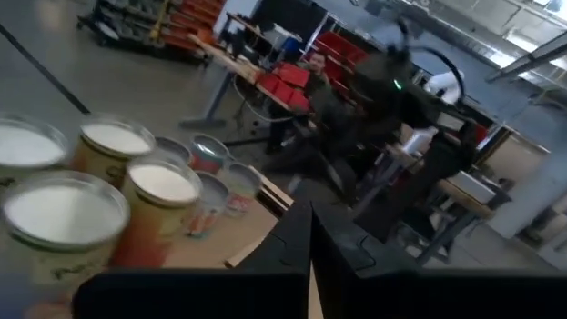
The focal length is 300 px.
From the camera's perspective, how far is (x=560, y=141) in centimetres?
425.8

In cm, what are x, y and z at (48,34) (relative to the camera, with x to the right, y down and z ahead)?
(-231.5, -123.8, 289.6)

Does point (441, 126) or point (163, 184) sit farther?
point (441, 126)

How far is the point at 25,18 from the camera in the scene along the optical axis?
2884 mm

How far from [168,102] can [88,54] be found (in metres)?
0.919

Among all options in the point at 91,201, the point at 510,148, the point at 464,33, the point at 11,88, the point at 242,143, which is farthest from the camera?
the point at 510,148

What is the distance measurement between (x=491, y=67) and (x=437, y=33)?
3.188 ft

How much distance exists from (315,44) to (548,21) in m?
2.843

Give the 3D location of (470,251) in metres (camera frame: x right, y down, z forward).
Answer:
(2.557, 1.255, 3.960)

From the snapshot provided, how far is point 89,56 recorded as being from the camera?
9.744ft

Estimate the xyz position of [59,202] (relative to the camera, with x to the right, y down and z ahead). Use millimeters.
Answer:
(-149, 29, 194)

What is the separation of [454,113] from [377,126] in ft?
0.487

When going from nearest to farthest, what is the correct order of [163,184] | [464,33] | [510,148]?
[163,184] → [464,33] → [510,148]

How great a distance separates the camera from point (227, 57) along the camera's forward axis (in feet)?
8.846

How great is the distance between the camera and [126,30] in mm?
3624

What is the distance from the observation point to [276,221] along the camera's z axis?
0.494m

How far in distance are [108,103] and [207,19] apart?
281.4cm

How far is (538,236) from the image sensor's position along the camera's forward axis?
4514 millimetres

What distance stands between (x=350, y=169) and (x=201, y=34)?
9.382 feet

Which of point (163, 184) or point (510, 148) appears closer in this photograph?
point (163, 184)

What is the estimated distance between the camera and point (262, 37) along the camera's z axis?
4634 mm

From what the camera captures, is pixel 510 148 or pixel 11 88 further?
pixel 510 148

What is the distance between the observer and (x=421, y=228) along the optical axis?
8.317 feet
